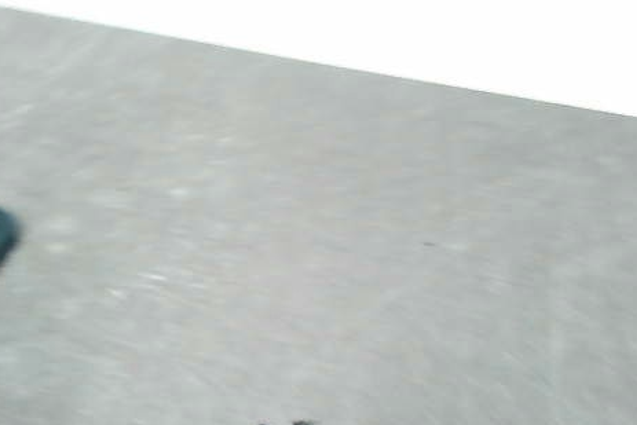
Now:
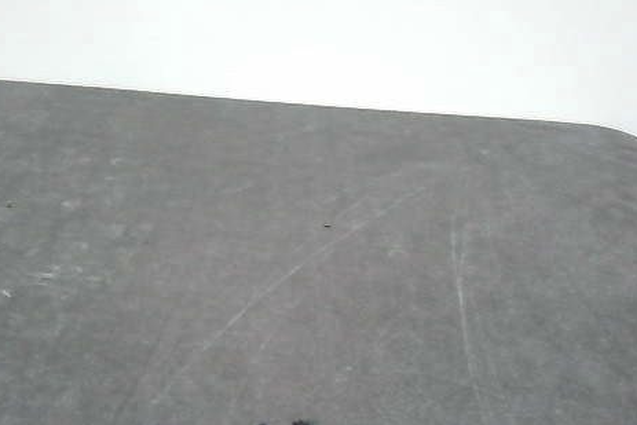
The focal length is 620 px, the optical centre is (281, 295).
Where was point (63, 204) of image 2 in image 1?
[174, 192]
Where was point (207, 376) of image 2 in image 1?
[297, 412]
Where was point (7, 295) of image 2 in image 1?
[119, 296]
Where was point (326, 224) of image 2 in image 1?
[426, 242]
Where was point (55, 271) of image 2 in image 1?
[164, 274]
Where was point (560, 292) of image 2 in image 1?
out of view
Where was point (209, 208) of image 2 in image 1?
[311, 209]
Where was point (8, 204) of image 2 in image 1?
[122, 187]
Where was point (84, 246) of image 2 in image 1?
[190, 246]
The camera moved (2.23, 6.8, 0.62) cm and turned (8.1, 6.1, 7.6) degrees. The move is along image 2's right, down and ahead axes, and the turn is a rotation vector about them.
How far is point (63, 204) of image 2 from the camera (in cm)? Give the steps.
Match in image 1: (174, 192)
Lens distortion: small
With the camera's turn undone = (174, 192) rotated by (-8.1, -6.1, -7.6) degrees = (99, 299)
Parallax in y = 299 − 204 = 95 px
Pixels from centre = 299 − 295 = 4 px
Depth = (focal length × move down − pixels from centre × move ahead) ÷ parallax = (620 × 6.8 − 4 × 0.62) ÷ 95 = (4216 − 2.48) ÷ 95 = 4213.52 ÷ 95 = 44.4 cm
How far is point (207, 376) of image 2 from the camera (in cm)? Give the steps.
Match in image 1: (297, 412)
Lens distortion: small
With the camera's turn undone = (297, 412) rotated by (-8.1, -6.1, -7.6) degrees = (252, 507)
Parallax in y = 507 − 376 = 131 px
Pixels from centre = 507 − 295 = 212 px
Depth = (focal length × move down − pixels from centre × move ahead) ÷ parallax = (620 × 6.8 − 212 × 0.62) ÷ 131 = (4216 − 131.44) ÷ 131 = 4084.56 ÷ 131 = 31.2 cm
